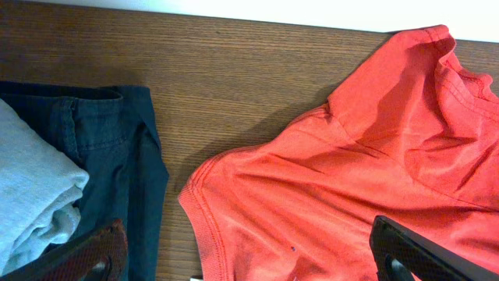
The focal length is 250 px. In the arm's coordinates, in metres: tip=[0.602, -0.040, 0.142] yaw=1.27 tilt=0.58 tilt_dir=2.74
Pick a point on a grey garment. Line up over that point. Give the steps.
Grey garment: pixel (44, 180)
Where the gripper would land: (238, 195)
Gap right in the image ≈ -0.123 m
Gap up in the image ≈ 0.014 m
Image right, in the arm's axes = (cos(yaw), sin(yaw)) = (cos(1.27), sin(1.27)) = (0.296, 0.955)
Image up, in the arm's axes = (-sin(yaw), cos(yaw)) = (-0.955, 0.296)
Move = gap right × image right + gap up × image up = -0.123 × (0.296, 0.955) + 0.014 × (-0.955, 0.296) = (-0.050, -0.113) m
Goal = tip + move = (0.602, -0.040) + (-0.050, -0.113) = (0.552, -0.153) m
Length of the move = √((-0.050)² + (-0.113)²) = 0.124 m
Lined up before moving (within 0.02 m)? 0.124 ≥ 0.02, so no
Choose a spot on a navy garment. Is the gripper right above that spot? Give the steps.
Navy garment: pixel (96, 122)
Where the gripper would land: (238, 195)
Gap right in the image ≈ -0.108 m
Gap up in the image ≈ 0.057 m
Image right, in the arm's axes = (cos(yaw), sin(yaw)) = (cos(1.27), sin(1.27)) = (0.296, 0.955)
Image up, in the arm's axes = (-sin(yaw), cos(yaw)) = (-0.955, 0.296)
Move = gap right × image right + gap up × image up = -0.108 × (0.296, 0.955) + 0.057 × (-0.955, 0.296) = (-0.086, -0.086) m
Goal = tip + move = (0.602, -0.040) + (-0.086, -0.086) = (0.516, -0.126) m
Length of the move = √((-0.086)² + (-0.086)²) = 0.122 m
Lined up (within 0.02 m)? 0.122 ≥ 0.02, so no
